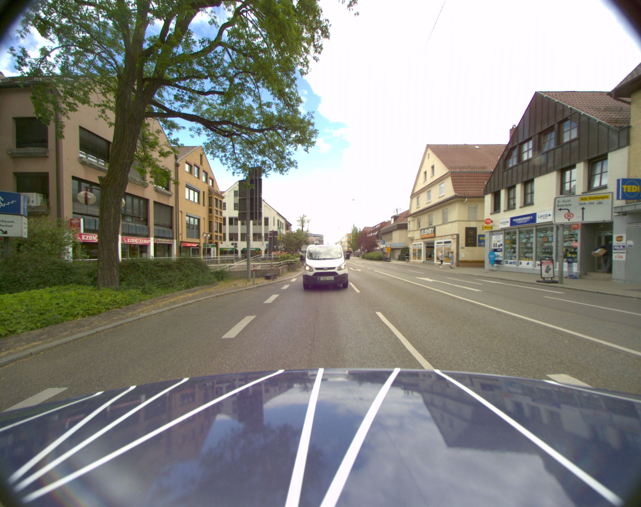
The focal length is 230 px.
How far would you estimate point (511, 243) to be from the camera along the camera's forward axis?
16.9 m

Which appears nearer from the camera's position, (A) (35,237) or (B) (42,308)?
(B) (42,308)

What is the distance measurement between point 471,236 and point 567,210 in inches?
523

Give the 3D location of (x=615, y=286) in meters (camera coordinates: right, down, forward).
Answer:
(13.07, 1.36, 10.01)

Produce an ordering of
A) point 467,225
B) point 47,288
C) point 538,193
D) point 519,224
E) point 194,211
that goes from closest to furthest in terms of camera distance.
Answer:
point 47,288 < point 538,193 < point 519,224 < point 467,225 < point 194,211

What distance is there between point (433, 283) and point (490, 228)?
419 inches

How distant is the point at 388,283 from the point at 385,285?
105 centimetres

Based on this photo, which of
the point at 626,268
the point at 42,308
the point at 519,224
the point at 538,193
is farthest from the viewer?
the point at 519,224

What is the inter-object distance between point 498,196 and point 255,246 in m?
41.6

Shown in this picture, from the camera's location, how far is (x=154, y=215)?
68.2ft

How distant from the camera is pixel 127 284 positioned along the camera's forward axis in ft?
28.6

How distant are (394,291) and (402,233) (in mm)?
42897

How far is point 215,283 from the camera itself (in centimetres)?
1086

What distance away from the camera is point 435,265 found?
26.8 m

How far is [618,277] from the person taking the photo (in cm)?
1046

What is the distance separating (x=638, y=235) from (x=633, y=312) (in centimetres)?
695

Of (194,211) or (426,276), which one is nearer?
(426,276)

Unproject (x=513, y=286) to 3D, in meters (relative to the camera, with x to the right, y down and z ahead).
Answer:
(9.44, 1.50, 11.07)

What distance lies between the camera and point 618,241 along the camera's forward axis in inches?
412

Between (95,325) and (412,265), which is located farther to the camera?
(412,265)

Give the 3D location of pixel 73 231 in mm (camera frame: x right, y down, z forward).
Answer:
(-14892, -1448, 13521)

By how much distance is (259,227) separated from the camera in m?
48.5

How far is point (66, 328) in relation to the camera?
4685mm
